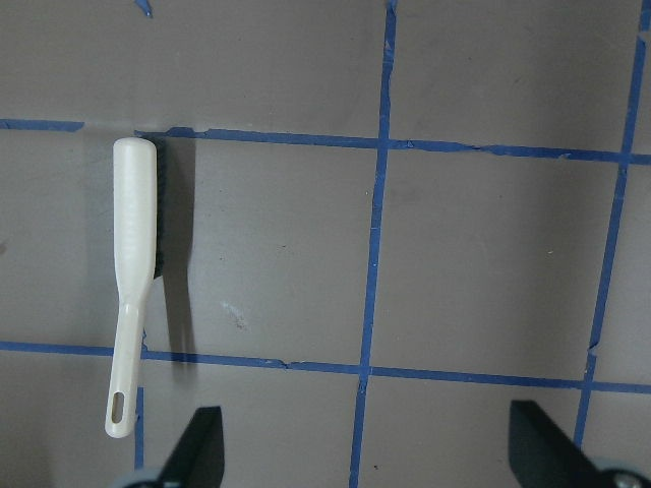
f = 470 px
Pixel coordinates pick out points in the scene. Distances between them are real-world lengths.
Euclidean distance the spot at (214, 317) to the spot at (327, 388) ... 14.4 cm
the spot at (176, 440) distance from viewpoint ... 53.2 cm
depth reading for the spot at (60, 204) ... 49.1 cm
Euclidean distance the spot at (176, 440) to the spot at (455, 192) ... 40.8 cm
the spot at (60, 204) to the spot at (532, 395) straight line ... 53.8 cm
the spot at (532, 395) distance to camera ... 50.8 cm
